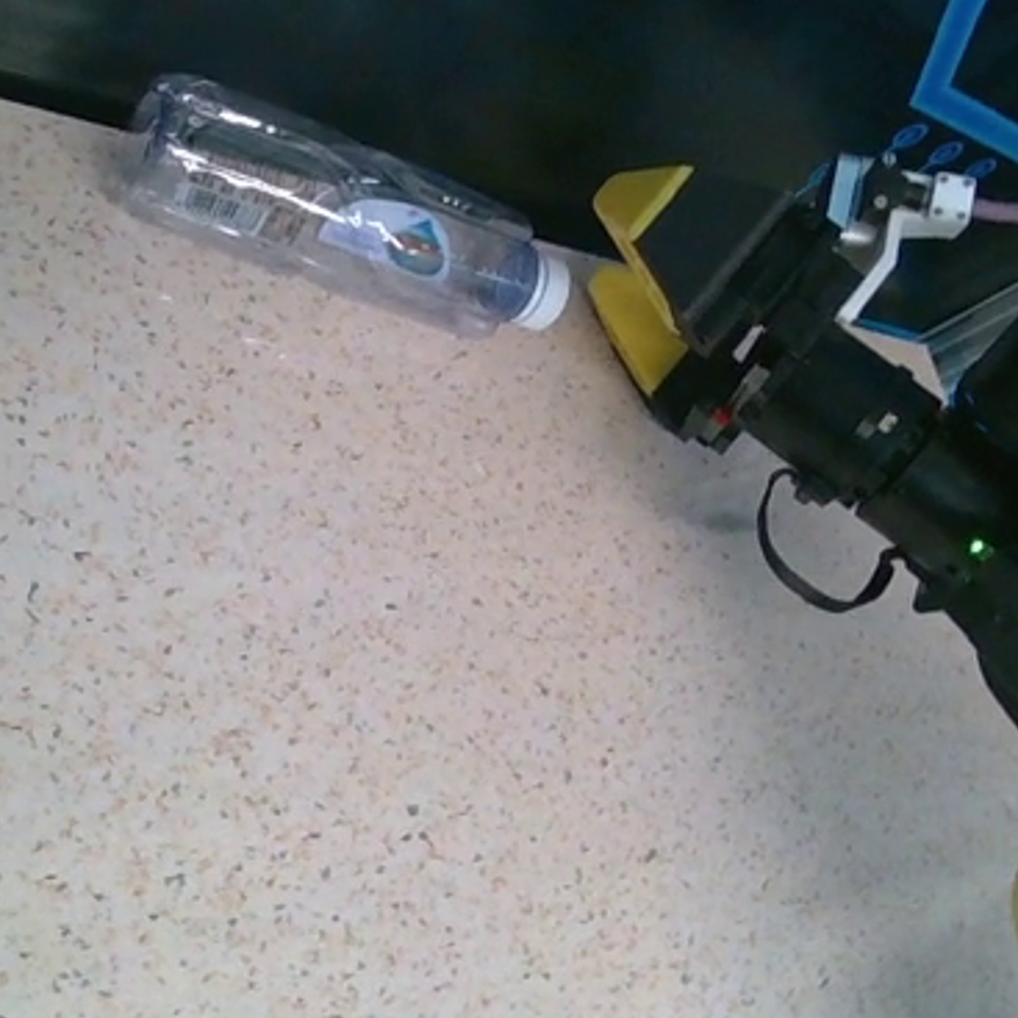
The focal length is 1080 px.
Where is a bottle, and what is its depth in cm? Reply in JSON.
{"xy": [231, 170], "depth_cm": 35.7}
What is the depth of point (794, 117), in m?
0.502
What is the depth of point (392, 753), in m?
0.358
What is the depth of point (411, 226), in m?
0.402
